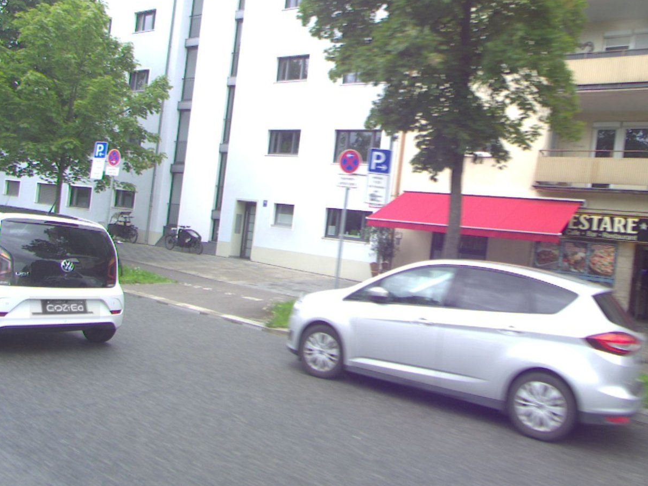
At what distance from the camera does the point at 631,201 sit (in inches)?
538

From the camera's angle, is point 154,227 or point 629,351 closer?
point 629,351

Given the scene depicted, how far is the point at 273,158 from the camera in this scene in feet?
72.2

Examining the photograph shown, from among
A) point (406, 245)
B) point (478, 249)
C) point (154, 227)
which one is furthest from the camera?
point (154, 227)

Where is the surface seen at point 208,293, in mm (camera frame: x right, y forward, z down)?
(-2679, 13057, 1160)

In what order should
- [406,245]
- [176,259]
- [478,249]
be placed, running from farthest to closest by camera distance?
[176,259] > [406,245] > [478,249]

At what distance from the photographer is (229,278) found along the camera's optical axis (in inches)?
648

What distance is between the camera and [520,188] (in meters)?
15.7

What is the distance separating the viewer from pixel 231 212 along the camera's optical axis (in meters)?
23.3

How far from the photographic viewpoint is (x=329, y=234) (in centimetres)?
2038

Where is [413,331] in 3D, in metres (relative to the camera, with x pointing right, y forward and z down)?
(0.98, 5.69, 0.92)

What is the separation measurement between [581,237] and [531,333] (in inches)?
442

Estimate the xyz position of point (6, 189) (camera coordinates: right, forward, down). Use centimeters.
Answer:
(-1892, 3510, -309)

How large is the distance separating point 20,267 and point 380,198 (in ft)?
18.0

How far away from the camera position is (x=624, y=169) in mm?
13466

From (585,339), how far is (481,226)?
31.6 feet

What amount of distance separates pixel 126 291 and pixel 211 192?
1856 cm

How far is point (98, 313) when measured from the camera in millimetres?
6006

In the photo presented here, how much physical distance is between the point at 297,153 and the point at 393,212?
6.60 m

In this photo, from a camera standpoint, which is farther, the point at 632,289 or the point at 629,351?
the point at 632,289

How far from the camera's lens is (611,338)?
15.1ft

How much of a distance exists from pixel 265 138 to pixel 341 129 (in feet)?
12.6

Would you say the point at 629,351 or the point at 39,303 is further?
the point at 39,303
